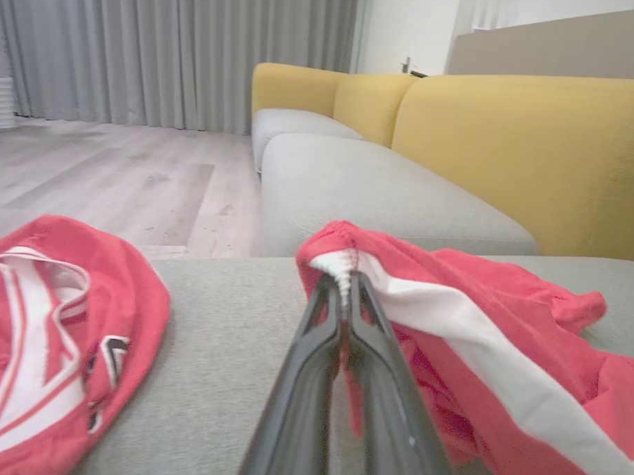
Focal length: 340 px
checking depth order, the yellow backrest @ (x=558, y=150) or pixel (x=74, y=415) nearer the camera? pixel (x=74, y=415)
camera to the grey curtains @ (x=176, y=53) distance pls 315 centimetres
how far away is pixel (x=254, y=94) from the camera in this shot 275 centimetres
